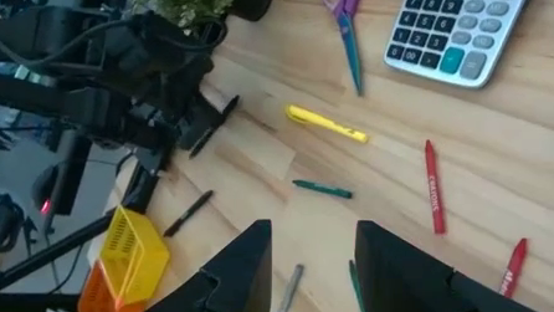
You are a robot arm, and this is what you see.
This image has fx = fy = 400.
**Please tell me the depth of the yellow pen as seen from the camera. (in inches) Round it.**
20 in

**Is the yellow pen within 2 in of the gripper's line of approach?**
no

